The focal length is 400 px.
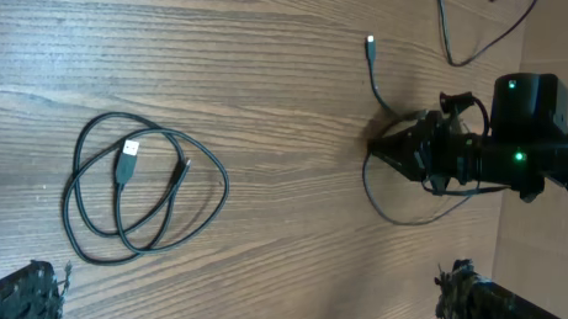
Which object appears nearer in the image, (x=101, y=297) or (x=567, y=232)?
(x=101, y=297)

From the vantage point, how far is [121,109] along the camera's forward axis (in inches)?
14.34

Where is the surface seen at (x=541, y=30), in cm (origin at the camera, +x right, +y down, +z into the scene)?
(53.3, -26.9, 85.2)

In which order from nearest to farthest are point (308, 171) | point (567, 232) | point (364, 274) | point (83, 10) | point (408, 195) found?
point (83, 10), point (308, 171), point (364, 274), point (408, 195), point (567, 232)

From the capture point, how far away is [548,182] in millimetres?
846

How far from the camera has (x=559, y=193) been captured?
834 mm

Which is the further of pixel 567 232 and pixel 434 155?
pixel 567 232

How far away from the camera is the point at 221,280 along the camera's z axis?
466 mm

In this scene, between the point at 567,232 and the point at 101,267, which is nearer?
the point at 101,267

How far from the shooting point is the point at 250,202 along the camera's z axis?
47.7 centimetres

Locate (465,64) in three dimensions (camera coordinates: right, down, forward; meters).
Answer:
(0.325, -0.172, 0.737)

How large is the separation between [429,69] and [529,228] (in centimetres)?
45.2

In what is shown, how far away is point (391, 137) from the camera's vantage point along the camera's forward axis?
578 millimetres

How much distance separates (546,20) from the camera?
0.844 m

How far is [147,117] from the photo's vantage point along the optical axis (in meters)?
0.381

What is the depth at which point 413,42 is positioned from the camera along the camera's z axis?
632mm

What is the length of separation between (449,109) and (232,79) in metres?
0.306

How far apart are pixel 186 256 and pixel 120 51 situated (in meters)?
0.224

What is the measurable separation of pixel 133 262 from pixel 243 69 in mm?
234

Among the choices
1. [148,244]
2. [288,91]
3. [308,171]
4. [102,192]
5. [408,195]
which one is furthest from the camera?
[408,195]

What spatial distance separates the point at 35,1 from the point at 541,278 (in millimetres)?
991

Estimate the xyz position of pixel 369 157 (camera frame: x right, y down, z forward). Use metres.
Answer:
(0.124, -0.004, 0.602)

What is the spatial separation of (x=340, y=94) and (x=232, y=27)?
0.186m
